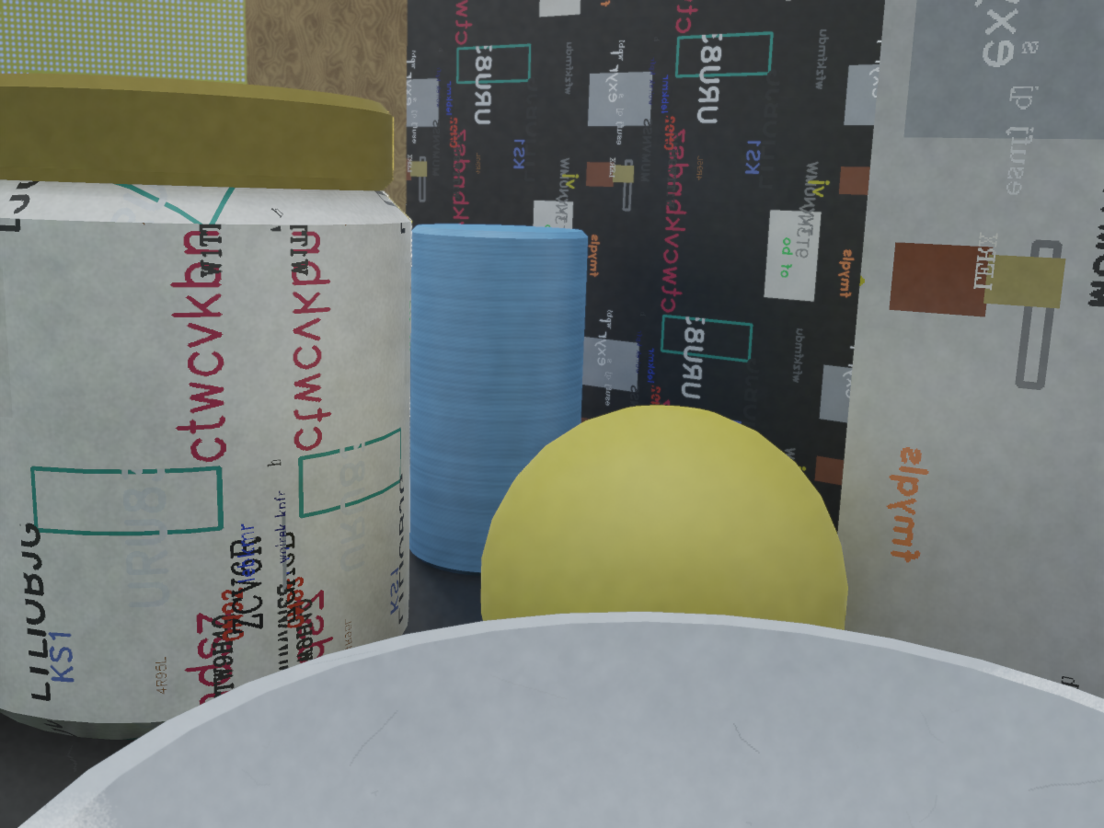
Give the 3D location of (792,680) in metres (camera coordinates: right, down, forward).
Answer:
(0.027, 0.030, 0.124)

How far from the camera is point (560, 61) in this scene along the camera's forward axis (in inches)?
11.57

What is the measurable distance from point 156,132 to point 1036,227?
0.407 ft

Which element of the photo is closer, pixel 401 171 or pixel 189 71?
pixel 401 171

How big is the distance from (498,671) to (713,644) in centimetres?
2.5

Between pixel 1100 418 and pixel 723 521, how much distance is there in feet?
0.185

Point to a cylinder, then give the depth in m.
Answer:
(488,373), 0.242 m

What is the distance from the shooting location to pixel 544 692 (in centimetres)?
12.3

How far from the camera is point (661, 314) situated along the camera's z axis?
0.948 feet

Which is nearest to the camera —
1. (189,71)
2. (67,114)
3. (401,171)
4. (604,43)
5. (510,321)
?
(67,114)

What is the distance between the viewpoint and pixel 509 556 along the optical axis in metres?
0.156

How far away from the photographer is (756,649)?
4.91 inches

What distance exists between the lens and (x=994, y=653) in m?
0.166

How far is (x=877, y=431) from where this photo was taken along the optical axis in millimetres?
168

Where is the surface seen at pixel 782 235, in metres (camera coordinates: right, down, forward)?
(0.056, -0.044, 0.267)

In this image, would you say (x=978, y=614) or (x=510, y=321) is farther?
(x=510, y=321)

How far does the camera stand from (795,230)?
266 mm
